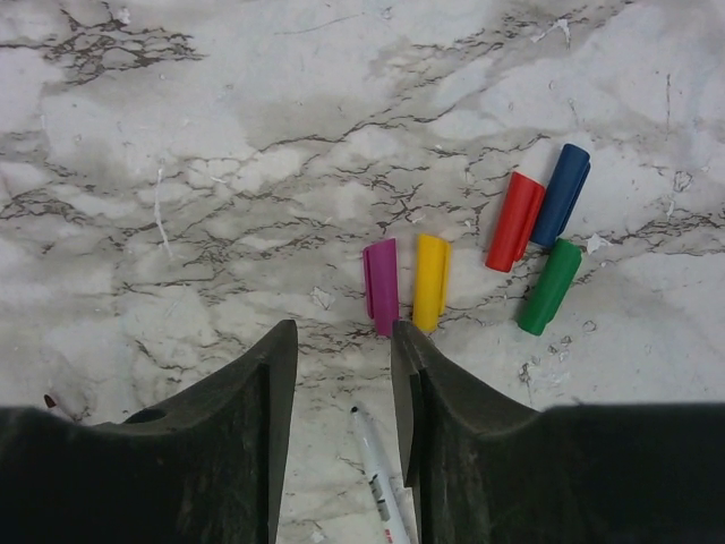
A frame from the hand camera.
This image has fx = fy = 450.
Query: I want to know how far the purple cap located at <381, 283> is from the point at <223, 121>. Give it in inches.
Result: 3.9 inches
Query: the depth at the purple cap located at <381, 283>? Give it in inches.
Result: 7.6 inches
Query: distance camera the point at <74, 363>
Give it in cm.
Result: 21.5 centimeters
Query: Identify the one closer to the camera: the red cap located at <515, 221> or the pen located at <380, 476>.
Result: the red cap
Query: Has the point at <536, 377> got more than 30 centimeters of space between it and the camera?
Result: no
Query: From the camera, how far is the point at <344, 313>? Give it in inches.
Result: 8.0 inches
